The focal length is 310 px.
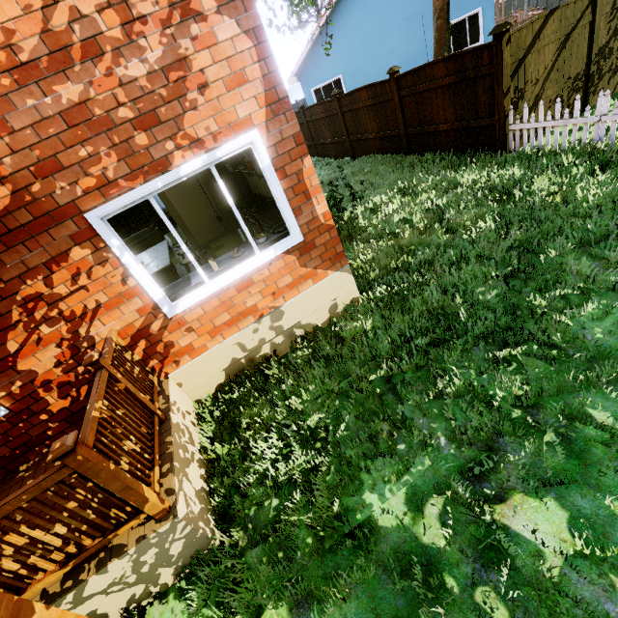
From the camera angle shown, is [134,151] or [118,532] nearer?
[118,532]

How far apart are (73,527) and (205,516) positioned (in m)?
1.15

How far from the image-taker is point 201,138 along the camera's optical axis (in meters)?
3.27

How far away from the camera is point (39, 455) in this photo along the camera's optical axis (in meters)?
3.86

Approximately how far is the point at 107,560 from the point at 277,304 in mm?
3077

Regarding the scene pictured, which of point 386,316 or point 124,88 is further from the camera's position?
point 386,316

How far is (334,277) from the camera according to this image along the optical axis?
466cm

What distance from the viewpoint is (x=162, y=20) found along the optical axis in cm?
279

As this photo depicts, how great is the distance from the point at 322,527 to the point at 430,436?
130 cm

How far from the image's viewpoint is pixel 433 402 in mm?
3273

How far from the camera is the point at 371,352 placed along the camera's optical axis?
13.6 feet

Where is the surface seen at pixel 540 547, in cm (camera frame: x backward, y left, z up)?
(-215, -161, -166)

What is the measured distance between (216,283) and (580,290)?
441 cm

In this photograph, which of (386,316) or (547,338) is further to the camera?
(386,316)

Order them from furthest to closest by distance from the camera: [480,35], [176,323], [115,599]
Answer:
[480,35], [176,323], [115,599]

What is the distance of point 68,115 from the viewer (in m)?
2.78

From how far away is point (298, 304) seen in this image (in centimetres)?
458

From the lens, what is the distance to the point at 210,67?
3.07 m

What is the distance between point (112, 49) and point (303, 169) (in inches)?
81.9

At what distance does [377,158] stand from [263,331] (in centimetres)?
898

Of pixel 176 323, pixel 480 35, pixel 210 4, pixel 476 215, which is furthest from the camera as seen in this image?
pixel 480 35

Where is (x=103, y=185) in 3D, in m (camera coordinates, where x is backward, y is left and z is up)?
(-3.09, 2.05, 1.23)

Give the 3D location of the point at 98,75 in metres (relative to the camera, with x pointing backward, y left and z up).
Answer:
(-2.76, 1.89, 2.08)
